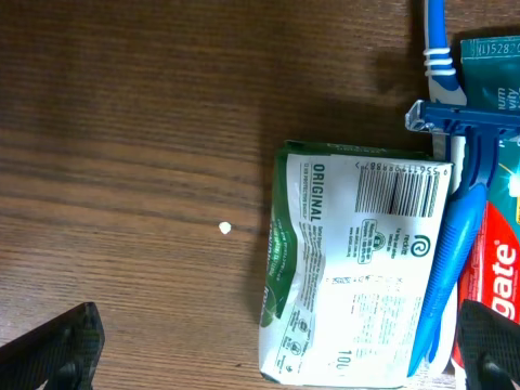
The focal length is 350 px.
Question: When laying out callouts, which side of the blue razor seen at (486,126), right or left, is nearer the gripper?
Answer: left

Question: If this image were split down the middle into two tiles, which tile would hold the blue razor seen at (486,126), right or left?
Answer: right

